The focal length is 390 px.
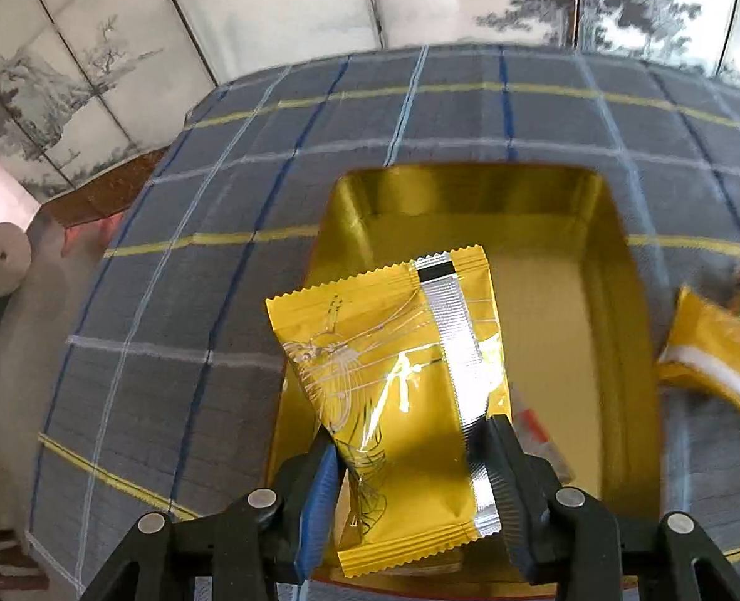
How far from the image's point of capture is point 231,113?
467 millimetres

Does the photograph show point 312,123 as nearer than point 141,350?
No

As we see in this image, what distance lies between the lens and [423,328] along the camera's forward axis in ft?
0.361

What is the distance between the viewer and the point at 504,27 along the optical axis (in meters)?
0.735

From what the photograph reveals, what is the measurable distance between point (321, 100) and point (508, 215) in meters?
0.286

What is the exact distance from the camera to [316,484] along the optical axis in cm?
8.4

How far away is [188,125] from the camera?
491mm

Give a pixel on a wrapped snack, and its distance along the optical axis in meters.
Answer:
[535,433], 0.157 meters

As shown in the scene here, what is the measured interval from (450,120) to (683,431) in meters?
0.324

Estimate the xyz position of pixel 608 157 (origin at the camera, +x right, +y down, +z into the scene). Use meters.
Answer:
(0.202, -0.129, 0.273)

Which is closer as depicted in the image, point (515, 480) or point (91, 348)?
point (515, 480)

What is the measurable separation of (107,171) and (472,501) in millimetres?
1773

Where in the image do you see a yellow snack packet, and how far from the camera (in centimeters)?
[400,377], 10.6 centimeters

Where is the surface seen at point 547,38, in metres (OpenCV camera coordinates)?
(0.412, -0.665, 0.721)

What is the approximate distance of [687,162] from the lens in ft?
0.829

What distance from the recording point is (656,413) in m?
0.128

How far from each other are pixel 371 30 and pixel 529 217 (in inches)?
34.52

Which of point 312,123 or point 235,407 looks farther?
point 312,123

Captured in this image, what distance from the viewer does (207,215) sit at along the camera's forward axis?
1.140 feet

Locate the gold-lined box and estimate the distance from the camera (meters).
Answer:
(557, 252), 0.237 meters
